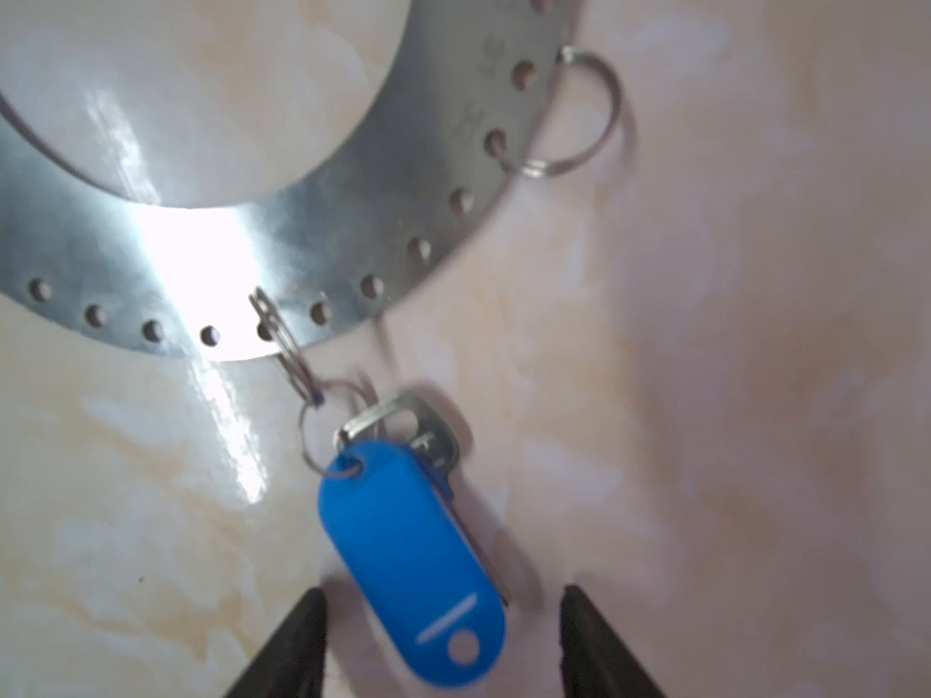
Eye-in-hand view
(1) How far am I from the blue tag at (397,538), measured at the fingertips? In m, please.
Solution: 0.025 meters
